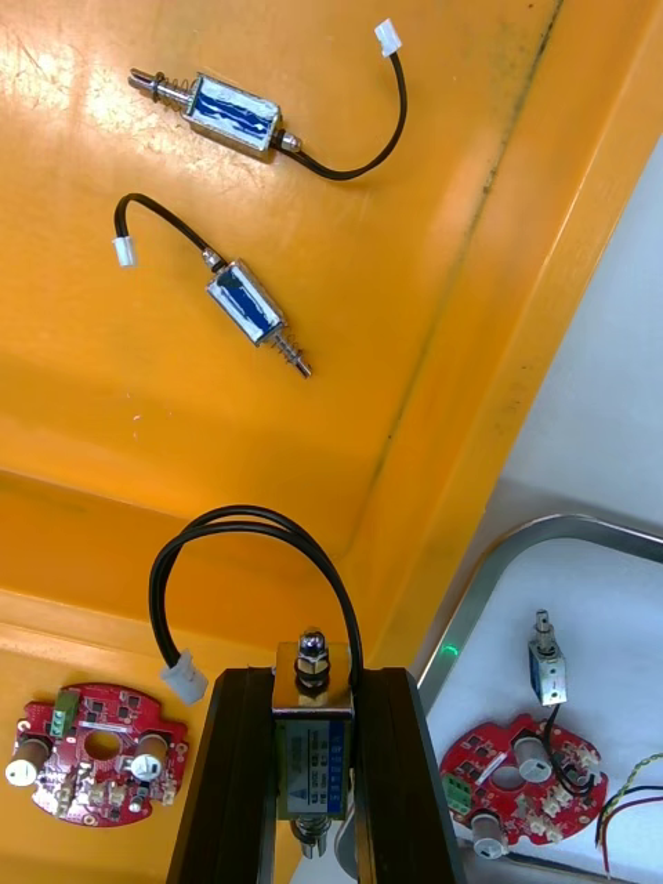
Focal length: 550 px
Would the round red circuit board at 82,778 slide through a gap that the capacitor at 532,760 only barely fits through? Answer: No.
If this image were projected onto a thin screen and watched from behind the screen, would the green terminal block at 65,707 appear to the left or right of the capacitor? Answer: Right.
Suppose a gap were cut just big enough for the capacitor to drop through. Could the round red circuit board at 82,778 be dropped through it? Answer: No.
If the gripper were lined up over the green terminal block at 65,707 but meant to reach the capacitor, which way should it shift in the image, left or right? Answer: Right.
